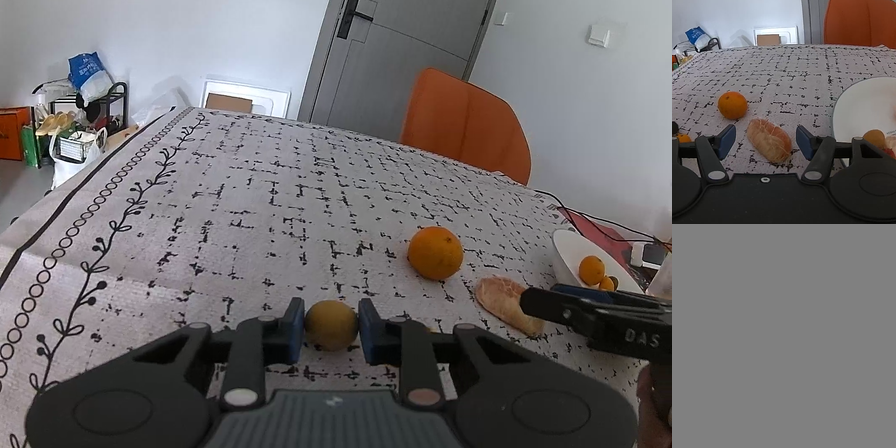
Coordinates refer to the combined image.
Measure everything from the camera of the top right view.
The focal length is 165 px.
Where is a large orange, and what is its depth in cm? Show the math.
Position in the image: (732, 105)
Opposite edges: (717, 105), (747, 105)
Apparent size = 747 - 717 = 30 px
Physical size ≈ 4.3 cm
Distance from the camera = focal length · physical size / apparent size = 165 · 4.3 / 30 = 23.6 cm
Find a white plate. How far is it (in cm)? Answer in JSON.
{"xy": [870, 95], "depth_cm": 19.0}
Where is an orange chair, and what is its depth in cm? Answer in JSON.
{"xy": [869, 23], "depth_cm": 58.3}
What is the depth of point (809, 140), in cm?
9.2
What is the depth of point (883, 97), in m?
0.19
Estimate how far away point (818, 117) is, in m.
0.21
